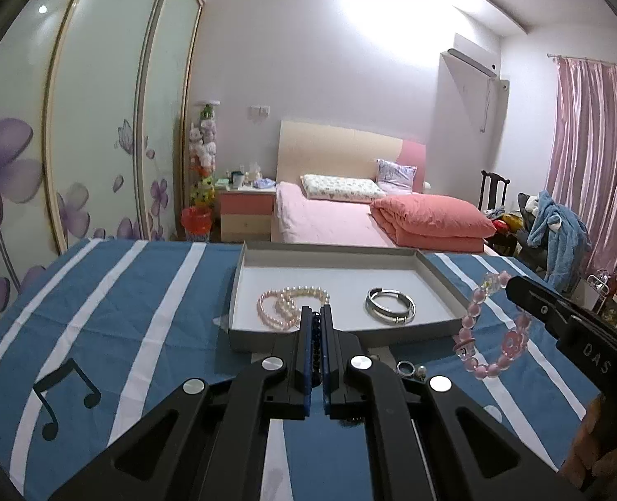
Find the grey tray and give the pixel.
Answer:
(406, 274)

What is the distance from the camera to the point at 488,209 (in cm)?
223.8

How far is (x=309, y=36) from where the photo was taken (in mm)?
1680

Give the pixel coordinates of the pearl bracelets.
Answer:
(289, 300)

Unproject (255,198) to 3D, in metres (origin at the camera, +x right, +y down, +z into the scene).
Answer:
(-0.414, -0.409, 1.946)

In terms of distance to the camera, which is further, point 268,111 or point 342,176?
point 342,176

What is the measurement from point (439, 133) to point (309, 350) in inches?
114.16

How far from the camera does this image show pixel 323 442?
0.546 feet

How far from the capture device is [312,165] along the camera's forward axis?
2.17 metres

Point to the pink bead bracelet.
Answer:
[495, 324]

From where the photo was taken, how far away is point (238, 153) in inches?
81.91

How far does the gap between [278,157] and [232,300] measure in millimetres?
2026

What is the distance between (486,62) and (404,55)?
3.636 ft

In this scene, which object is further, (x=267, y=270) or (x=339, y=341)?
(x=267, y=270)

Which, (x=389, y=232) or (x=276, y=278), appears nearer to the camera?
(x=276, y=278)

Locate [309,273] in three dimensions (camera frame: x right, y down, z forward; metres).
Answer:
(0.002, 0.037, 0.407)

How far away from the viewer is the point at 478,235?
128.2 cm

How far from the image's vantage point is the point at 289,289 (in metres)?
0.35

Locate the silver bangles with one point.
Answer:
[390, 307]

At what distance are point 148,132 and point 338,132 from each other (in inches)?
61.80

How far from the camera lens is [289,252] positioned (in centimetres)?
42.5
